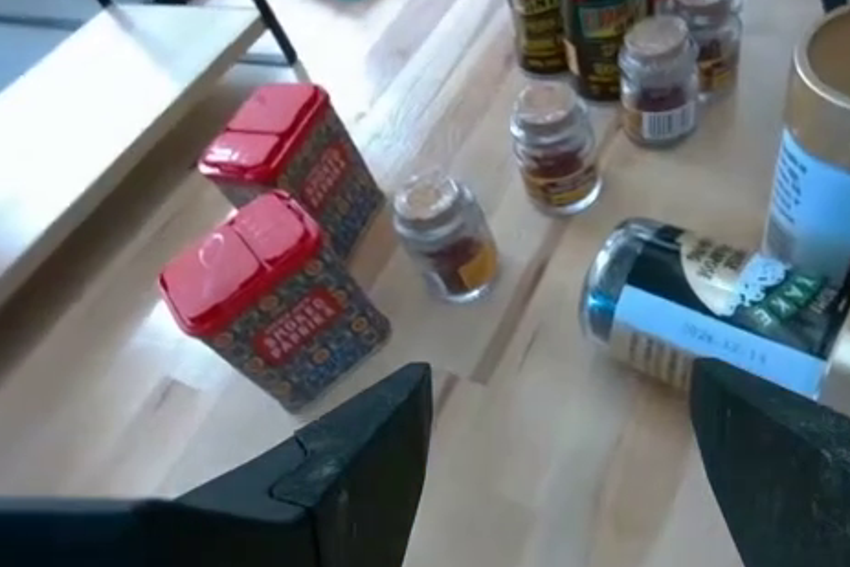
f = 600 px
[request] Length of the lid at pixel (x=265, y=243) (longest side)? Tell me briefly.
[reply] Judging from the image, the lid at pixel (x=265, y=243) is about 6.3 cm long.
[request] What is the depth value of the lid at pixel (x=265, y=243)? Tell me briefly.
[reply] The distance from the camera to the lid at pixel (x=265, y=243) is 23.7 cm.
